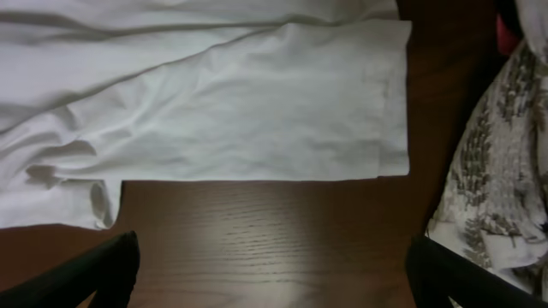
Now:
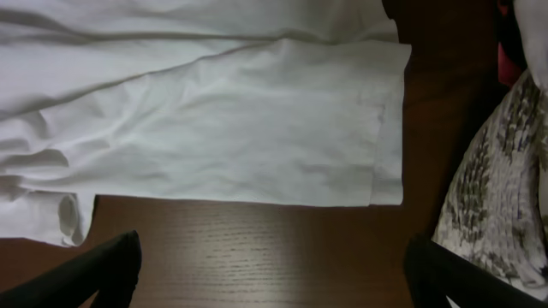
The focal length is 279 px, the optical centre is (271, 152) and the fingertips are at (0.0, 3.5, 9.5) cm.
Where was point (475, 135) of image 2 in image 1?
[477, 104]
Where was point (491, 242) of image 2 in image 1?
[494, 204]
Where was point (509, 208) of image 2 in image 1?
[510, 171]
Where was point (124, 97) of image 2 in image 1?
[143, 87]
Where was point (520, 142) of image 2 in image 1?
[519, 108]
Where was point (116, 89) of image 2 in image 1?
[134, 81]
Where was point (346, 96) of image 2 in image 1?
[351, 75]
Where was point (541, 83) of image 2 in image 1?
[537, 49]
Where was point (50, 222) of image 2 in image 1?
[83, 207]
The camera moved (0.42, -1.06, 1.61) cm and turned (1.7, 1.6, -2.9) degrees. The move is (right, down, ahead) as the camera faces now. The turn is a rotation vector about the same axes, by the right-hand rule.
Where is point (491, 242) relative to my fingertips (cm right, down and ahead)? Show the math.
Same point in image 1: (494, 204)
Lens distortion: small
Without the rotation = (494, 204) rotated by (-1.7, -1.6, 2.9) degrees = (480, 222)
Parallax in y = 222 - 242 = -20 px
Pixels from centre = 222 - 152 = 70 px
Depth = (focal length × move down - pixels from centre × move ahead) / parallax = (279 × (-1.06) - 70 × 1.61) / (-20) = (-295.74 - 112.7) / (-20) = -408.44 / (-20) = 20.4 cm
Right of the camera ≈ 16.4 cm
Down from the camera ≈ 6.7 cm
From the fingertips = (right, down, depth) - fingertips = (16.4, 6.7, 20.4) - (0.0, 3.5, 9.5) = (16.4, 3.2, 10.9) cm
Between the fingers? no
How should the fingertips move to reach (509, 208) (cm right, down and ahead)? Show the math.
Same point in image 1: (510, 171)
Lens distortion: small
Without the rotation = (510, 171) rotated by (-1.7, -1.6, 2.9) degrees = (496, 190)
Parallax in y = 190 - 208 = -18 px
Pixels from centre = 190 - 152 = 38 px
Depth = (focal length × move down - pixels from centre × move ahead) / parallax = (279 × (-1.06) - 38 × 1.61) / (-18) = (-295.74 - 61.18) / (-18) = -356.92 / (-18) = 19.8 cm
Right of the camera ≈ 17.1 cm
Down from the camera ≈ 4.0 cm
From the fingertips = (right, down, depth) - fingertips = (17.1, 4.0, 19.8) - (0.0, 3.5, 9.5) = (17.1, 0.5, 10.3) cm
Between the fingers? no
